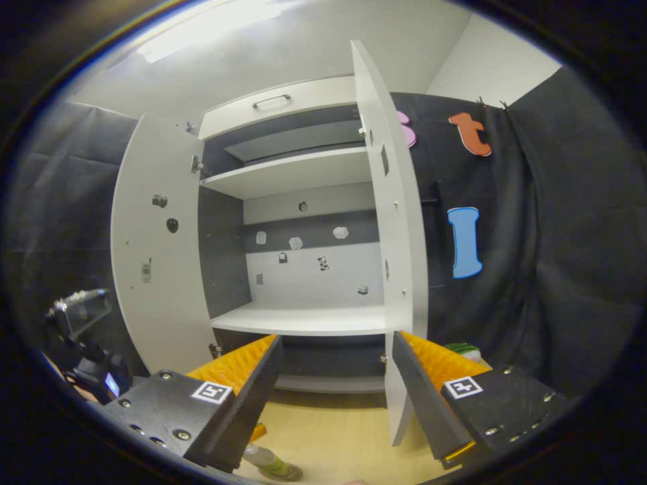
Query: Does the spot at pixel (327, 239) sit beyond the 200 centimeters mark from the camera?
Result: No
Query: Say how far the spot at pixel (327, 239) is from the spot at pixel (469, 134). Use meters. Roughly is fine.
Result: ~0.84 meters
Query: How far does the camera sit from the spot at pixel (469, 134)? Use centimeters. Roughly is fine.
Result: ~69 centimeters
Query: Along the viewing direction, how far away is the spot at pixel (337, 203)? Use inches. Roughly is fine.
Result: ~28 inches
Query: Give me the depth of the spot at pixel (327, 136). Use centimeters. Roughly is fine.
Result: ~64 centimeters
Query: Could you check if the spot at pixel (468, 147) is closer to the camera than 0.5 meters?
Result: No
